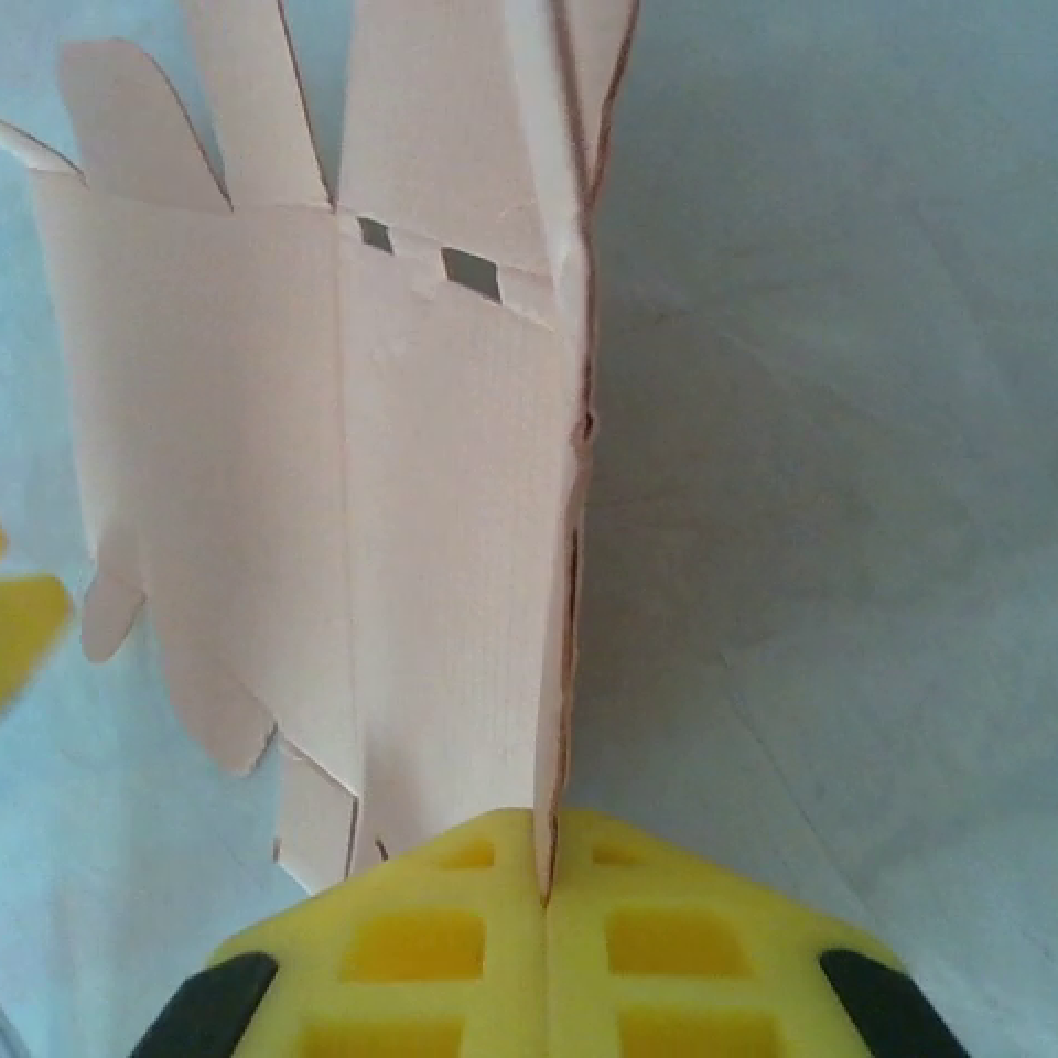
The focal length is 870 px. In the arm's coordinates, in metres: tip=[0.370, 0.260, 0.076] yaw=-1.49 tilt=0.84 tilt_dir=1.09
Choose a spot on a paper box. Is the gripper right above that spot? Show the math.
Paper box: pixel (331, 384)
Where the gripper would land: (810, 733)
Gap right in the picture: about -0.113 m
Gap up in the picture: about 0.064 m
Picture right, in the arm's axes = (cos(yaw), sin(yaw)) = (cos(-1.49), sin(-1.49)) = (0.081, -0.997)
Picture up, in the arm's axes = (-sin(yaw), cos(yaw)) = (0.997, 0.081)
Move = gap right * picture right + gap up * picture up = -0.113 * (0.081, -0.997) + 0.064 * (0.997, 0.081) = (0.055, 0.118) m
Target = tip + move = (0.370, 0.260) + (0.055, 0.118) = (0.425, 0.378) m
Distance to move = sqrt(0.055^2 + 0.118^2) = 0.130 m
Lined up (within 0.02 m)? 0.130 >= 0.02, so no
